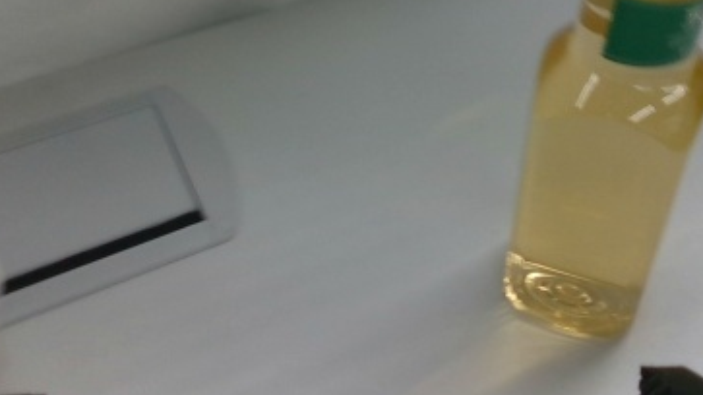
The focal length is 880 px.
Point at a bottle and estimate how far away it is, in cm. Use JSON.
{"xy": [624, 80], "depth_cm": 27.9}
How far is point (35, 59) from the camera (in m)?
0.492
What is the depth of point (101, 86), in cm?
50.0
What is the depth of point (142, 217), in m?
0.435
